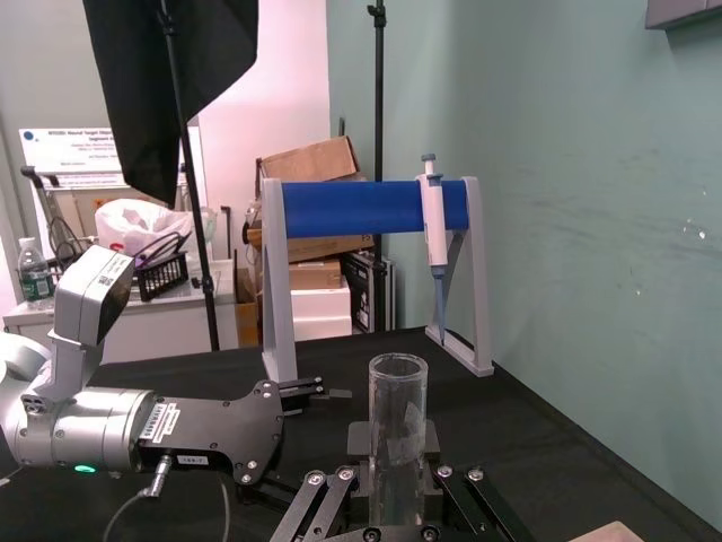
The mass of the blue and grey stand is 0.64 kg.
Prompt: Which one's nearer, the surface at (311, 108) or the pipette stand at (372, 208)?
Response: The pipette stand at (372, 208) is closest.

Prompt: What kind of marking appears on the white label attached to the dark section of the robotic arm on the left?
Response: The label bears black printed markings that resemble a barcode or code.

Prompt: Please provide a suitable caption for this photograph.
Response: A robotic arm and a gripper holding a clear cylinder share a black-covered table with a pipette on a stand.

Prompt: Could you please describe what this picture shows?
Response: The picture shows a laboratory-style workspace in which a gripper holds a transparent cylinder over a black table, with a robotic arm to the left, a pipette hanging on a blue and grey stand behind, and boxes and equipment in the background.

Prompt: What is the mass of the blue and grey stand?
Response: 0.64 kg

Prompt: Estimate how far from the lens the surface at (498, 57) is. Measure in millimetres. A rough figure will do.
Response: 1038 millimeters, roughly.

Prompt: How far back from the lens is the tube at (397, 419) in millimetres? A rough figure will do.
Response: 142 millimeters or so.

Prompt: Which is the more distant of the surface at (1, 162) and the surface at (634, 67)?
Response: I'd go with the surface at (1, 162).

